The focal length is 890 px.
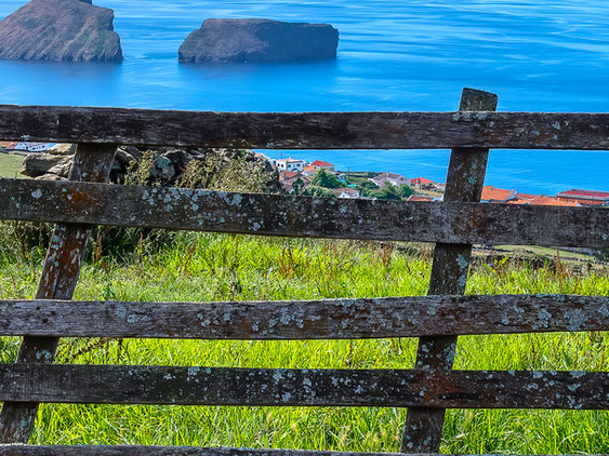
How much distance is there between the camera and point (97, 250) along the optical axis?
8.96 metres

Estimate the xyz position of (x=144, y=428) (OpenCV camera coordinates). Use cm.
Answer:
(-85, 106, 480)

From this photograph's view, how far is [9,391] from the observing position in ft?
10.4

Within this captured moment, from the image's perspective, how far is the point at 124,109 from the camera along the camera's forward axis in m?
3.03

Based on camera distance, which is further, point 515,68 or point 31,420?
point 515,68

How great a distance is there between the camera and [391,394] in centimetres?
319

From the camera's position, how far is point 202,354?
18.8 ft

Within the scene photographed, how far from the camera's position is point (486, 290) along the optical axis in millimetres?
7566

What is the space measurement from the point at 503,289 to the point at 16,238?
15.4 ft

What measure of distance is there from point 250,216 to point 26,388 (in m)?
1.00

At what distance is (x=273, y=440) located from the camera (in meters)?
4.73

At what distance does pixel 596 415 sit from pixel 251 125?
300cm

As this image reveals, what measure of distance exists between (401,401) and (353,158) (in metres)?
22.0

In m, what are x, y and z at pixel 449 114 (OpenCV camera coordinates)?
(0.49, -0.39, 3.03)

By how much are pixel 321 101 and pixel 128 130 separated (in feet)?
152

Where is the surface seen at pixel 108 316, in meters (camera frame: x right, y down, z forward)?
(-0.69, 0.31, 3.14)

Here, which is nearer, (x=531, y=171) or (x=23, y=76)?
(x=531, y=171)

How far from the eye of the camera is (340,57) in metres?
67.9

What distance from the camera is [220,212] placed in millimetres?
3119

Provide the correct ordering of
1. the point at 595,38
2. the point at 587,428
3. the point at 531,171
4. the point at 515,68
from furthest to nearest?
1. the point at 595,38
2. the point at 515,68
3. the point at 531,171
4. the point at 587,428

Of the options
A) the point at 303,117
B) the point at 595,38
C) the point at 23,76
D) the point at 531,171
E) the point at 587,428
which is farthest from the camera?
the point at 595,38

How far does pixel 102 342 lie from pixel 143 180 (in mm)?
4177

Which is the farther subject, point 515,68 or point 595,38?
point 595,38
